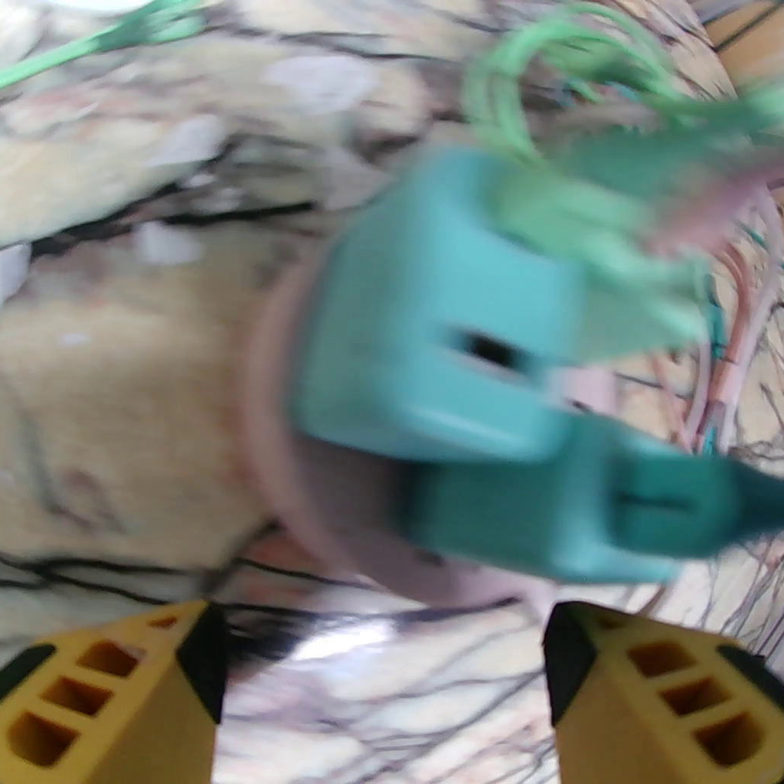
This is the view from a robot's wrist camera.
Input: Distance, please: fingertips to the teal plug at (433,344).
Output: Approximately 6.1 centimetres.
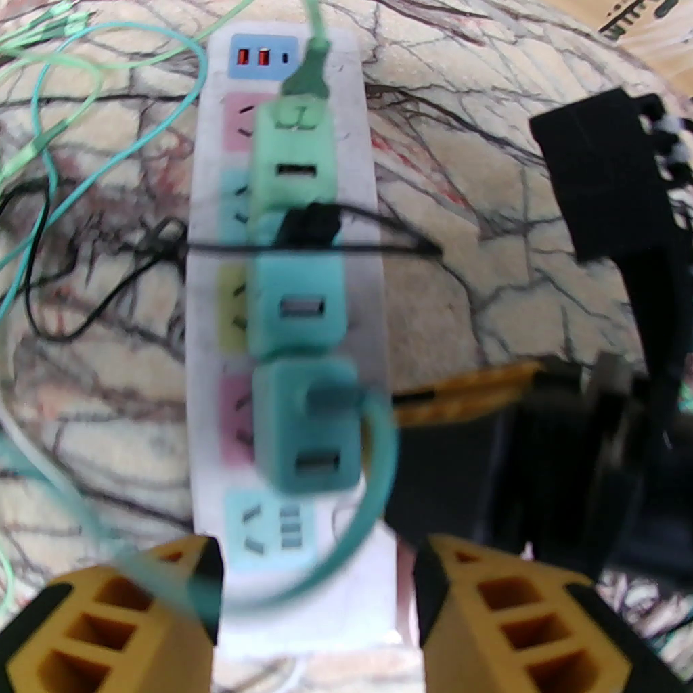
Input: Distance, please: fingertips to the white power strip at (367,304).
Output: Approximately 11.3 centimetres.
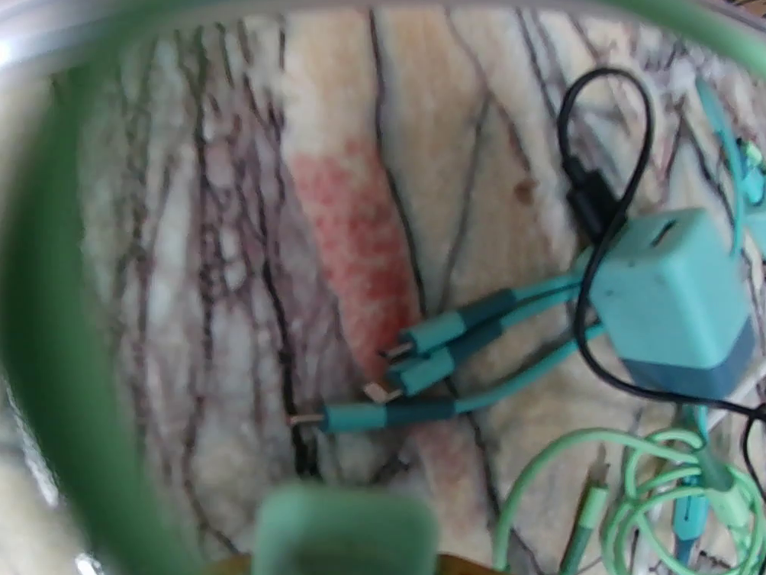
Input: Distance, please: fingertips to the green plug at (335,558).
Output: Approximately 2.4 centimetres.
